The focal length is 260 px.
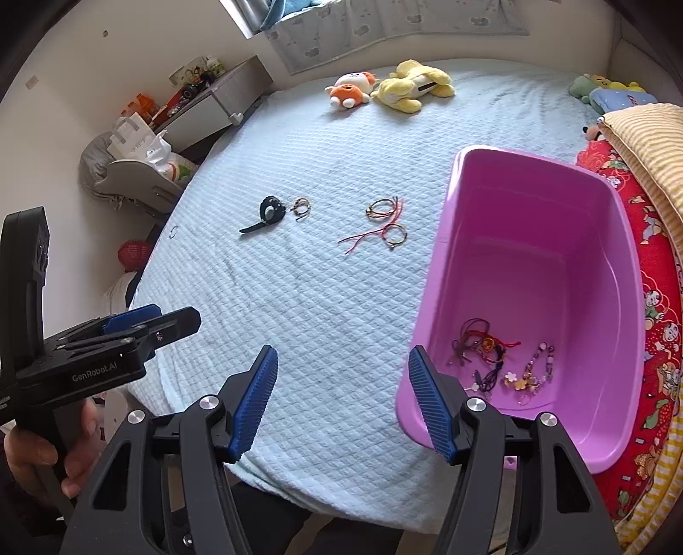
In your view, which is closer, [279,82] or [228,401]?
[228,401]

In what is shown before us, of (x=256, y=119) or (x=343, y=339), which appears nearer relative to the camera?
(x=343, y=339)

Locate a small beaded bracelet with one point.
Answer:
(300,207)

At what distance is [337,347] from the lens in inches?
17.02

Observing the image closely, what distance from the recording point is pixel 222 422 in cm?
7.4

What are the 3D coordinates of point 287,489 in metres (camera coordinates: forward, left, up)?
(0.351, 0.096, -0.342)

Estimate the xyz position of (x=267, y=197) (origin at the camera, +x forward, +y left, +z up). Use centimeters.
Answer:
(59.6, 18.5, 23.0)

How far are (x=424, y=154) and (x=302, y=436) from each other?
0.642 meters

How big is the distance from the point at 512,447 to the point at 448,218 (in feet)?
0.764

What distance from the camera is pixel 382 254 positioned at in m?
0.475

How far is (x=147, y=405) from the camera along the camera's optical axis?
538mm

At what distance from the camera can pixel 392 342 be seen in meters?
0.405

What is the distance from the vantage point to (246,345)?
0.495 meters

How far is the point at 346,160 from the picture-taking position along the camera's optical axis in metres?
0.619

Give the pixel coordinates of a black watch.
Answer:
(267, 214)

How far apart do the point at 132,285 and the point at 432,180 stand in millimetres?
1322

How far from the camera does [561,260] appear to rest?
0.344 metres

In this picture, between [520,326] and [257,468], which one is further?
[257,468]

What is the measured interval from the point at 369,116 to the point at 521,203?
0.582 meters

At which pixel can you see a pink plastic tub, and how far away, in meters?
(534, 239), 0.359 meters
